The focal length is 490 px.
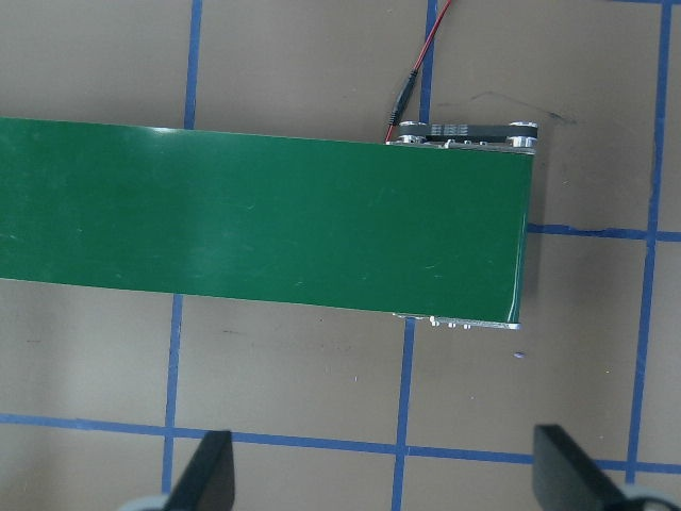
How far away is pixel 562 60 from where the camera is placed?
0.497 meters

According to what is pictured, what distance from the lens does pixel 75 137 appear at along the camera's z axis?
1.453 ft

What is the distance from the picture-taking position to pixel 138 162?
442 millimetres

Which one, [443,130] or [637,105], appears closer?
[443,130]

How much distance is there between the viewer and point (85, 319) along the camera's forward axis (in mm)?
523

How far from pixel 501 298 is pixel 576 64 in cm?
25.8

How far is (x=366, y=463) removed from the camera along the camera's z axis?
0.520 m

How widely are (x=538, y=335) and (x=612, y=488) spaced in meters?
0.424

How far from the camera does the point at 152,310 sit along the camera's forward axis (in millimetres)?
520

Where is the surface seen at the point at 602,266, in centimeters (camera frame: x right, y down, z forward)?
(26.5, 1.2, 50.5)

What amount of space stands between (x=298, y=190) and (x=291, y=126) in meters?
0.103

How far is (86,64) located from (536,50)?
0.464 m

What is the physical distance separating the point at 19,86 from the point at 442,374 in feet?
1.761

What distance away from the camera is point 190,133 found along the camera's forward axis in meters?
0.440

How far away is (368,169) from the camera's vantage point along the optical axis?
0.435 m

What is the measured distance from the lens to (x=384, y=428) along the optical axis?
0.518m

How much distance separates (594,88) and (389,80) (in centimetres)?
20.7

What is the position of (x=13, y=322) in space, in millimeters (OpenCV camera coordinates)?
(-356, 72, 526)

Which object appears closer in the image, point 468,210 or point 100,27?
point 468,210

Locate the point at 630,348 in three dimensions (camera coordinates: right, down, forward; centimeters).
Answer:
(29.5, 9.7, 50.8)
